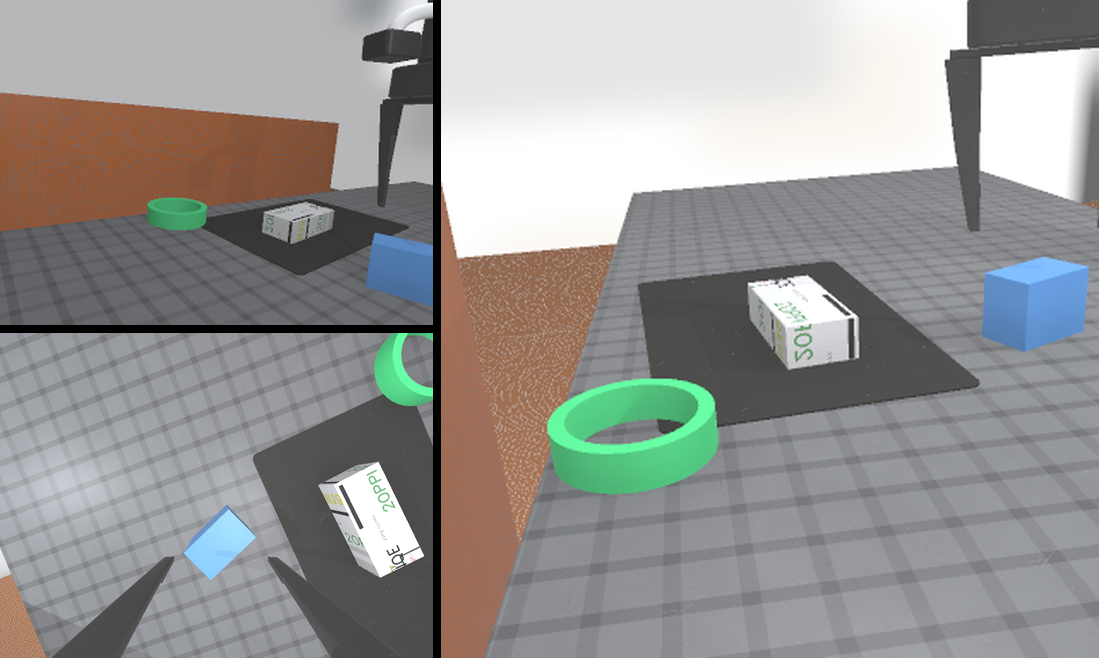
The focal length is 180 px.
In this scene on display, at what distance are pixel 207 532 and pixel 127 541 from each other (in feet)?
0.405

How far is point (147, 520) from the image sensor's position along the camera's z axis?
23.9cm

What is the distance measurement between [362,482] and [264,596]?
0.183 m

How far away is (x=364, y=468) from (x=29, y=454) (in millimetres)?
413

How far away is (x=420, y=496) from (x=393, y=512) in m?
0.075

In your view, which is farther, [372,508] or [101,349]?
[101,349]

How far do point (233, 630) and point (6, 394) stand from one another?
0.432 m

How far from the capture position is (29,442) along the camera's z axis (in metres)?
0.237

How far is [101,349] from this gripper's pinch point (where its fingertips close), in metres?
0.294

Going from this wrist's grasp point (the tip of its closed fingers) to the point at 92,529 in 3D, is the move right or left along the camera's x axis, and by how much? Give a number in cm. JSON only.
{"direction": "left", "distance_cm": 16.9}

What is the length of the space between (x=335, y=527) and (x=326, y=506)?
0.031 metres

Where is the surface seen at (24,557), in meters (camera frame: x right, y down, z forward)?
(-0.260, 0.085, 0.244)

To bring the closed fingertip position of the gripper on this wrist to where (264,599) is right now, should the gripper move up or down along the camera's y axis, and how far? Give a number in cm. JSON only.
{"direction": "down", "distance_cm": 8.4}

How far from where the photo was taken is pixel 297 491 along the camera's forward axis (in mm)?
233

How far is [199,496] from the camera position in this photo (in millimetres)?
237

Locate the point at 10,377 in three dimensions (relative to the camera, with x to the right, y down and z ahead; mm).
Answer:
(-266, -152, 233)

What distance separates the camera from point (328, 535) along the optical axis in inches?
9.25

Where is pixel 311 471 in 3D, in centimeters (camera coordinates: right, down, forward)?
(12.2, -3.1, 23.1)

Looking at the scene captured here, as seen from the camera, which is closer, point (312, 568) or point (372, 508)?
point (372, 508)

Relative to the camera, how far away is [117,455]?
0.773ft

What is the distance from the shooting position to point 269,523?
23.7 centimetres

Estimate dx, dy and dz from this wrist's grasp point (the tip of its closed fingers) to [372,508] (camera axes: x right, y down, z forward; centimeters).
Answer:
(16.9, -4.1, 4.2)

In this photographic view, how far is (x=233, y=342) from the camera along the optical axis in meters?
0.227

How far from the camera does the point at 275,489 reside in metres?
0.233
